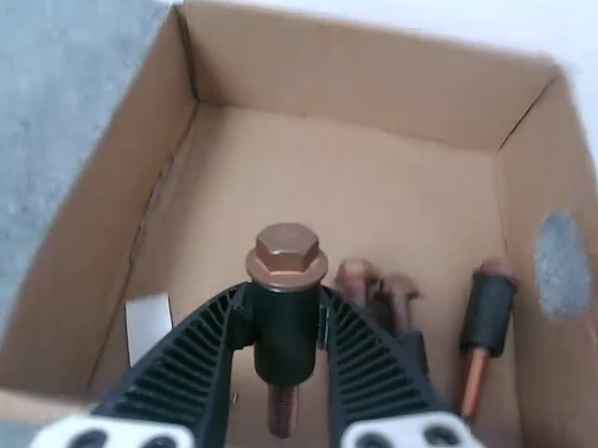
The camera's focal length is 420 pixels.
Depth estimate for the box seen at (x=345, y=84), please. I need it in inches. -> 9.1 inches.
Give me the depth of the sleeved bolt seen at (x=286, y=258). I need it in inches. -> 4.2 inches.
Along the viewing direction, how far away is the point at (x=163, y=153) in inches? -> 8.4 inches.
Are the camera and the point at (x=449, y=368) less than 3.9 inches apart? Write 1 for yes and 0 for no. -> 0
